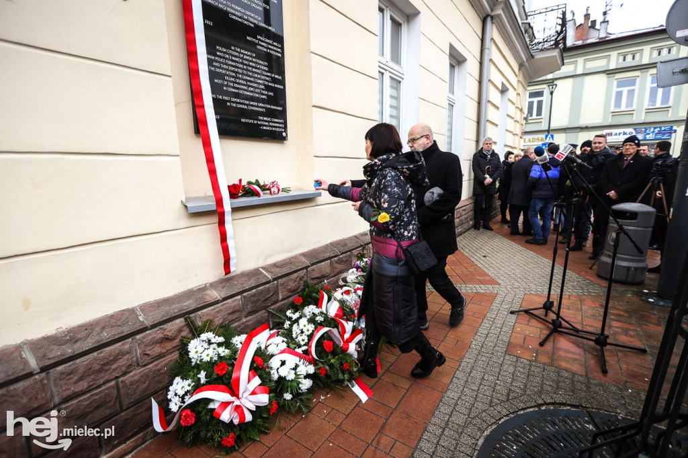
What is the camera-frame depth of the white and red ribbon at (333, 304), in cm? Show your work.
Edge pixels: (319, 298), (343, 315)
True size across the view ≈ 26.5 cm
Size in pixels = √((343 - 319)² + (315 - 298)²) = 29 px
Focal length ≈ 330 px
Depth = focal length × true size / size in pixels = 330 × 26.5 / 29 = 301.6 cm
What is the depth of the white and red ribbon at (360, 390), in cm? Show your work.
Edge pixels: (349, 381), (366, 401)
True size across the view ≈ 19.3 cm
Size in pixels = √((366 - 349)² + (401 - 381)²) = 26 px
Depth = focal length × true size / size in pixels = 330 × 19.3 / 26 = 245.0 cm
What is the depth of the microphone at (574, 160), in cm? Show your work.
Edge pixels: (565, 143), (590, 169)
True size across the view ≈ 32.0 cm
Size in pixels = √((590 - 565)² + (169 - 143)²) = 36 px
Depth = focal length × true size / size in pixels = 330 × 32.0 / 36 = 293.3 cm
